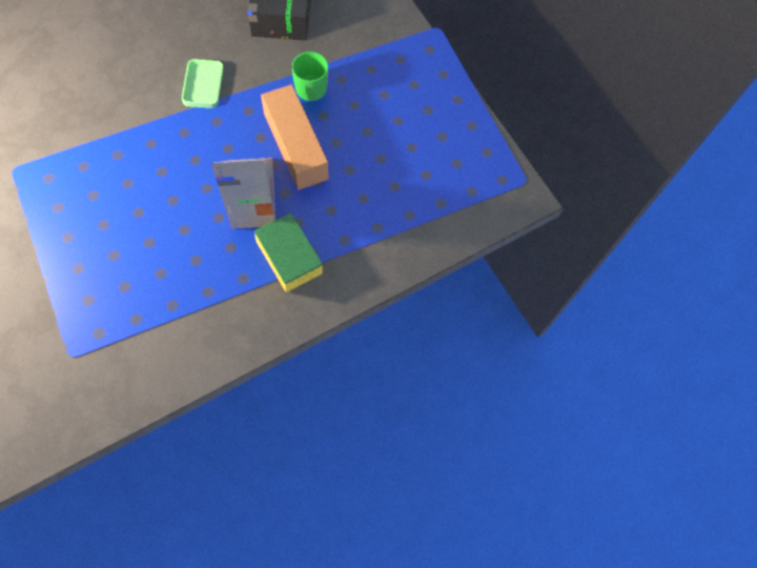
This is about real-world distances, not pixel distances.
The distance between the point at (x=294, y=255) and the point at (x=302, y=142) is 16.1cm.
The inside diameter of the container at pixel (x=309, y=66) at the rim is 4.8cm.
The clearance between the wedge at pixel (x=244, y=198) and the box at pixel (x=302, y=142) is 1.5cm.
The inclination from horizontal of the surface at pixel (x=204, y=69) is 2 deg.
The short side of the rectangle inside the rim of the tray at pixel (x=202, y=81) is 4.8cm.
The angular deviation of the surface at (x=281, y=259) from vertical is 90 deg.
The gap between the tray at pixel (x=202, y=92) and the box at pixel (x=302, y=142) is 6.9cm.
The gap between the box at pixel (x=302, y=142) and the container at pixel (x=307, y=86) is 1.3cm.
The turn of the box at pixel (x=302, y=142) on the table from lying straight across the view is 67 deg.
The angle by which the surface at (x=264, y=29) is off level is 90 deg.
